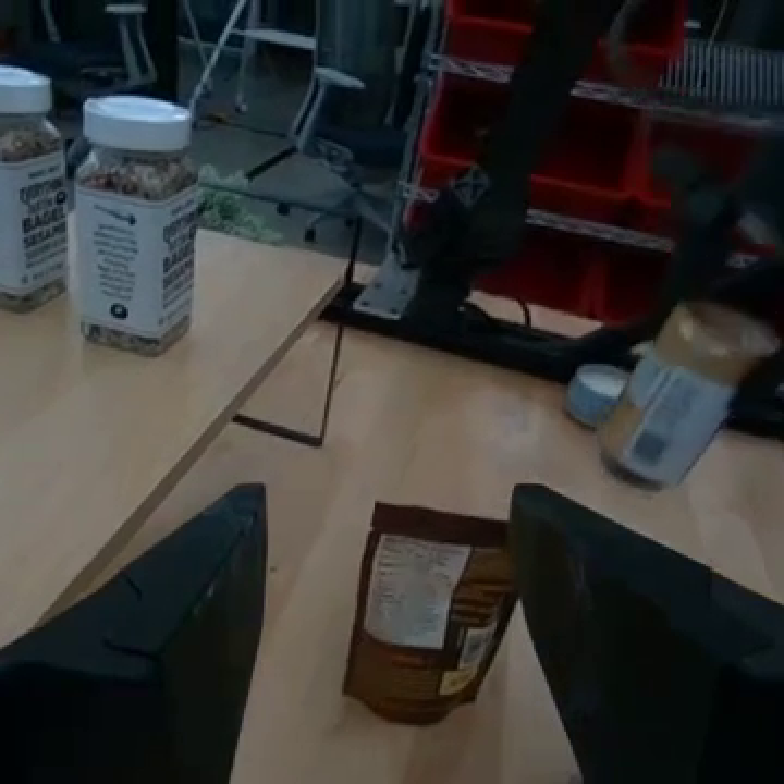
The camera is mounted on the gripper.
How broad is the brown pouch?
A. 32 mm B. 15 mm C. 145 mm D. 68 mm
D.

